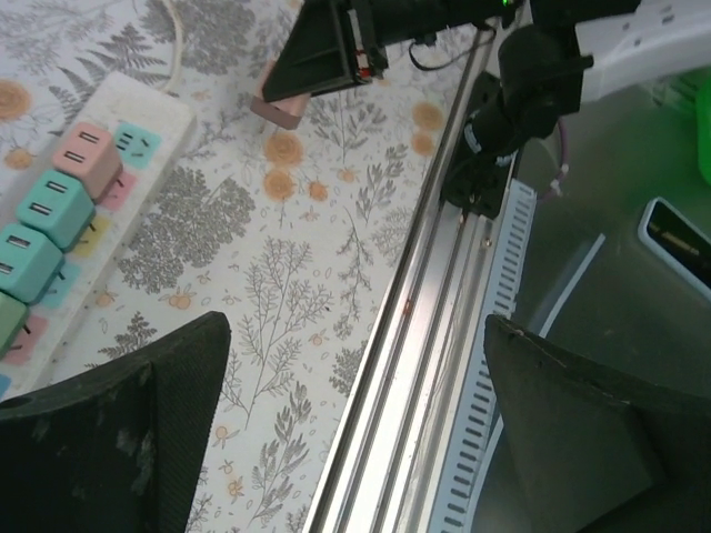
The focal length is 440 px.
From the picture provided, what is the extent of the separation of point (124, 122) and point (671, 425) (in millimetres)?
405

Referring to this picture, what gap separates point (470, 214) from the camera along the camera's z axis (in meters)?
0.48

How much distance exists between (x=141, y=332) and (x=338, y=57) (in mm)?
265

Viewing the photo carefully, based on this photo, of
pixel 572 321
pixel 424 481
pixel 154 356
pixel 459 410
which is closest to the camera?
pixel 154 356

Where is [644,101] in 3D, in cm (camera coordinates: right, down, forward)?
(44.2, -25.0, 64.8)

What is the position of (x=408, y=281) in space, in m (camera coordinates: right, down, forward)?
(0.057, 0.014, 0.434)

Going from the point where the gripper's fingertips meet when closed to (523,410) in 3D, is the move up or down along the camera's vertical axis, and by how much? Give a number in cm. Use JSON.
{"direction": "down", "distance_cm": 1.9}

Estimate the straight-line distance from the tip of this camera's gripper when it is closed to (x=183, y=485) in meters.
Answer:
0.07

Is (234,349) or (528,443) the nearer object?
(528,443)

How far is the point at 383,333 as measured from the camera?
0.41m

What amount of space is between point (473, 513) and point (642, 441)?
1.238ft

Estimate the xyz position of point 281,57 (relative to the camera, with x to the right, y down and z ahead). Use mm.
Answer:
(-55, -167, 343)

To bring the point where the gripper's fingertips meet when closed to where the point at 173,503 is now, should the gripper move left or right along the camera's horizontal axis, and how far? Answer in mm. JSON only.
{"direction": "left", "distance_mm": 45}

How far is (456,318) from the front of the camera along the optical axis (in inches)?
17.22

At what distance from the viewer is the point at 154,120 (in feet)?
1.21

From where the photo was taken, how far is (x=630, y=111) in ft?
2.07

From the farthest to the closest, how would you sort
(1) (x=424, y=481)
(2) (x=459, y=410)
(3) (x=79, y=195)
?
(2) (x=459, y=410) > (1) (x=424, y=481) > (3) (x=79, y=195)

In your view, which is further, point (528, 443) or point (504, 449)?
point (504, 449)

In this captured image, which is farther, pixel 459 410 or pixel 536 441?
pixel 459 410

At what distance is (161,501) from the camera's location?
0.10 m

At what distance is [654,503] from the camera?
0.07 meters

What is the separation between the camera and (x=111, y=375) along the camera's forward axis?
3.49 inches

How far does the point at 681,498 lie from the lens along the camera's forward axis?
61 millimetres

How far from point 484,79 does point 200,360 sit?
0.54m

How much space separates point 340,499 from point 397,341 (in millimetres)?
143

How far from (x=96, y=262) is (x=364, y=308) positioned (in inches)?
8.86

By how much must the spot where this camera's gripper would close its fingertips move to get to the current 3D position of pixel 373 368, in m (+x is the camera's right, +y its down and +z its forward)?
(0.019, 0.073, 0.247)
